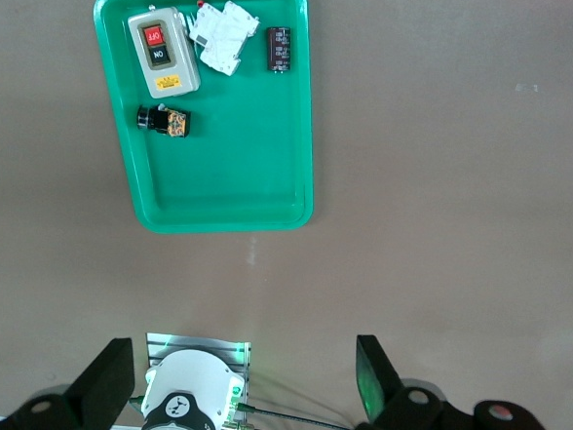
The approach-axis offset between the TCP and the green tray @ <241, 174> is 40.1 centimetres.
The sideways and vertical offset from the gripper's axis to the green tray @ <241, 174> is 3.5 centimetres to the left and 6.6 centimetres up.
